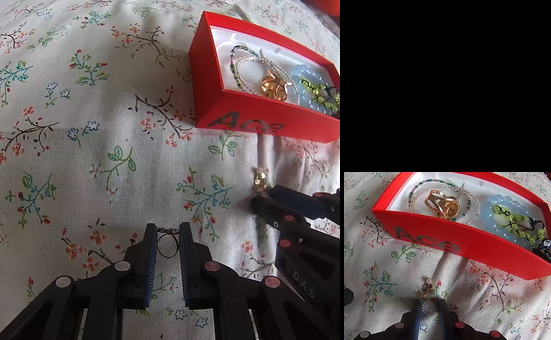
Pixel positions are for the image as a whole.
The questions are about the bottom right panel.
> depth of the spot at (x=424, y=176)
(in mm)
Roughly 121 millimetres from the viewpoint.
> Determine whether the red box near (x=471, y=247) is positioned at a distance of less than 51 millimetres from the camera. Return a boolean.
False
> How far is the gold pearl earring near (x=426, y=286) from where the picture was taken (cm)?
11.6 centimetres or so.
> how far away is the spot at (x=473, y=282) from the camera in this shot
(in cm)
About 11.8 centimetres.
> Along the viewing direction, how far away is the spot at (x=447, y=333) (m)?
The camera is 0.065 metres from the spot at (x=447, y=333).
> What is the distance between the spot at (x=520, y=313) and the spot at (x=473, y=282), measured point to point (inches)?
2.8 inches or so.
